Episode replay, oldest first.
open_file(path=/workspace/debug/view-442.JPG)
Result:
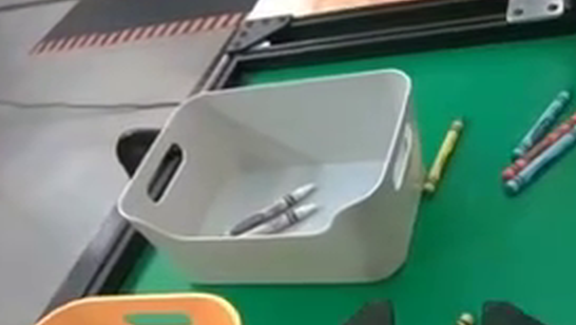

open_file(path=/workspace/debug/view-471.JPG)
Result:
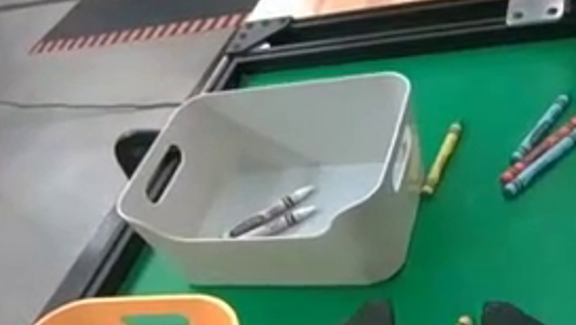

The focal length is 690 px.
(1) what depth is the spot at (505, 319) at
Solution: 0.09 m
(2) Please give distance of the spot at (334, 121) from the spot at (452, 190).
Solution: 0.11 m
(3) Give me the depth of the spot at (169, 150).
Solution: 0.56 m
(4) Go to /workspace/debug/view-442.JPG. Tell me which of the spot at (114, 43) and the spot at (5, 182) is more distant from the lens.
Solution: the spot at (114, 43)
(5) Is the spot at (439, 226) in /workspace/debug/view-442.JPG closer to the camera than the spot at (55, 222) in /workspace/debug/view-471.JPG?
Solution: yes
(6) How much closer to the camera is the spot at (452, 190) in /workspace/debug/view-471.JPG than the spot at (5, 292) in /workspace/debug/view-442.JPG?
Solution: 1.60 m
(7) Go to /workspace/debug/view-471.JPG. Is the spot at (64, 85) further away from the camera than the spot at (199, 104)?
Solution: yes
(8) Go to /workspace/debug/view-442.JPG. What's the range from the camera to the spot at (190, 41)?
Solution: 2.93 m
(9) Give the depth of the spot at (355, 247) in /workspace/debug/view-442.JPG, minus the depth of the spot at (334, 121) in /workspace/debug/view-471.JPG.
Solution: -0.10 m
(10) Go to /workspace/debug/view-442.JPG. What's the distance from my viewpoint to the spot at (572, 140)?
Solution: 0.48 m
